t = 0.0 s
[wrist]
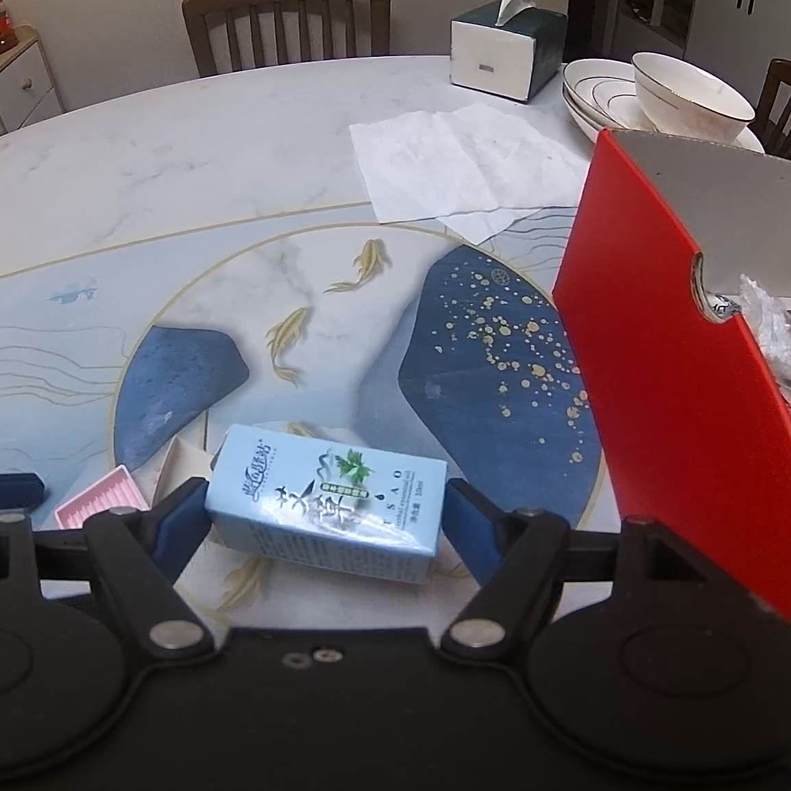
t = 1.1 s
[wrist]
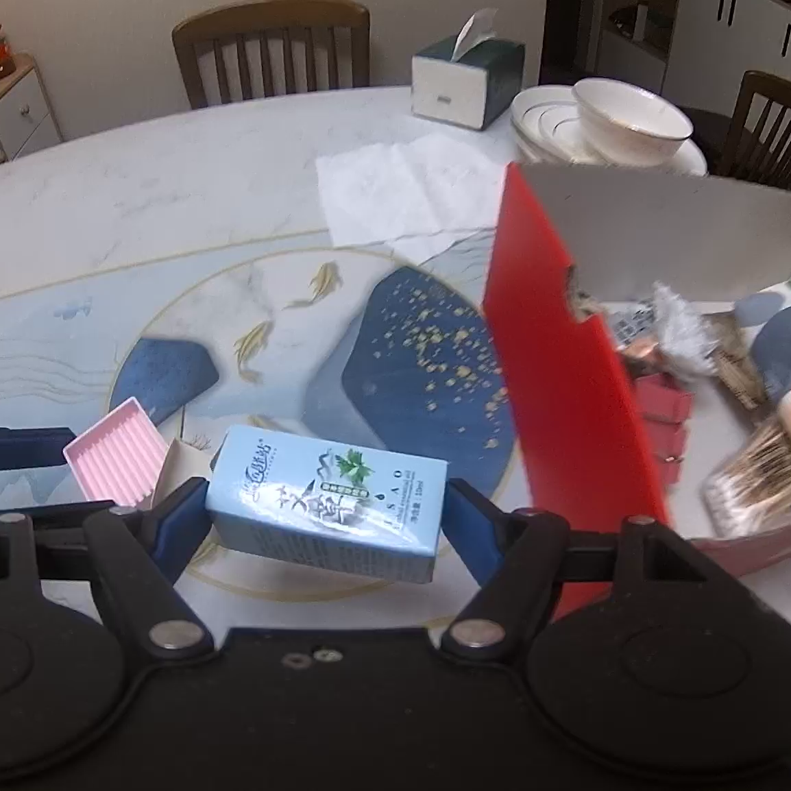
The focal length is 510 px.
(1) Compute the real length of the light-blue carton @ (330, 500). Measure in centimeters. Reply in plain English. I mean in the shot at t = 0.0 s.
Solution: My estimate is 6.2 centimetres.
